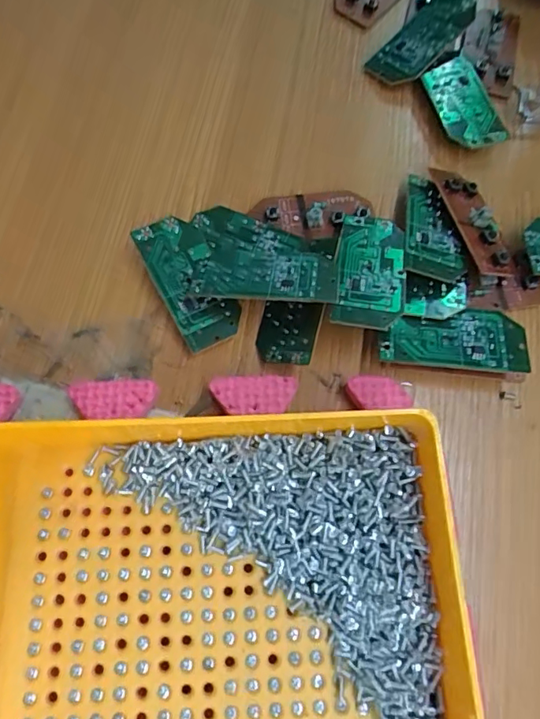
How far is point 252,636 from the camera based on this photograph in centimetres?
17.1

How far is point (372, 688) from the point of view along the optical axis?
0.541ft

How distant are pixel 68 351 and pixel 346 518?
0.134 m

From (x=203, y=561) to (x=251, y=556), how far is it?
0.016 metres

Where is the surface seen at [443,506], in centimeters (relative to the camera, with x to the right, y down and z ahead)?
(5.8, 4.9, 17.4)

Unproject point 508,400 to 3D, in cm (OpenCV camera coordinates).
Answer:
(10.1, 1.7, 22.2)

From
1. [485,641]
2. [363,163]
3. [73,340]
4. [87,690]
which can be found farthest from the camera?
[363,163]

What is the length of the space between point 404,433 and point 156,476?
0.089m

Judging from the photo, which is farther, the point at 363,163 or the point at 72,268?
the point at 363,163

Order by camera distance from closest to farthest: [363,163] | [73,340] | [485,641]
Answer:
1. [485,641]
2. [73,340]
3. [363,163]

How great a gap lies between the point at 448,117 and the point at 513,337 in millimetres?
120

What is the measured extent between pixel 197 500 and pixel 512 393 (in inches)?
5.54

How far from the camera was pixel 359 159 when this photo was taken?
0.363m

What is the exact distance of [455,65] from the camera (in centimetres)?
27.5

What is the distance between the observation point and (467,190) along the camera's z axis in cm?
24.7

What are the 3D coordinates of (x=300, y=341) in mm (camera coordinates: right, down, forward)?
(13, -7, 214)

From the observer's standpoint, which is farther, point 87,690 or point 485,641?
point 485,641

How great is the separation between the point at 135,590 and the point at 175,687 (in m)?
0.032

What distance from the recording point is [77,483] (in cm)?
18.4

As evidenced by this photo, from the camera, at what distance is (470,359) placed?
0.696ft

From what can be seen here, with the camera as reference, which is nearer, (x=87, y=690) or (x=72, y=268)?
(x=87, y=690)

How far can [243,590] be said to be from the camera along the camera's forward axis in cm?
17.6

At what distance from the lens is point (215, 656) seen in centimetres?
16.8
